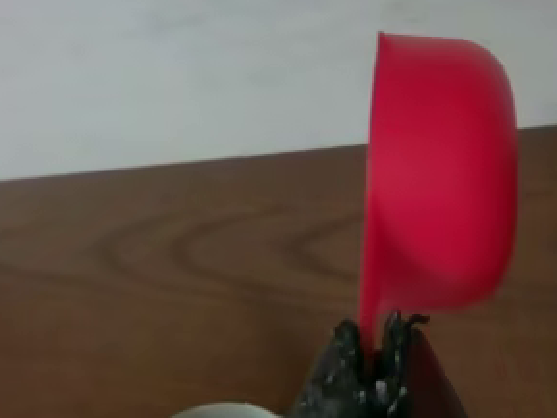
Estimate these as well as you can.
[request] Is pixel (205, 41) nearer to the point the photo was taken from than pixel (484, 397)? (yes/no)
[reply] no
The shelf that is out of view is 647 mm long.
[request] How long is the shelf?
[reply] 647 mm
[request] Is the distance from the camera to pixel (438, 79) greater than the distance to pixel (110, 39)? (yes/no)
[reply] no
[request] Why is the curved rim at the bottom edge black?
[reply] The curved rim at the bottom edge is actually white, not black.
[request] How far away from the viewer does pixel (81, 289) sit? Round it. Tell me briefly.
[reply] Roughly 56 cm from the viewpoint.
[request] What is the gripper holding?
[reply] The gripper is holding a red, scoop-like object.
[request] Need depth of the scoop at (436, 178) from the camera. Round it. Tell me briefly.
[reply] It's roughly 9 cm from the lens.
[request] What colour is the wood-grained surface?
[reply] The wood-grained surface is brown.
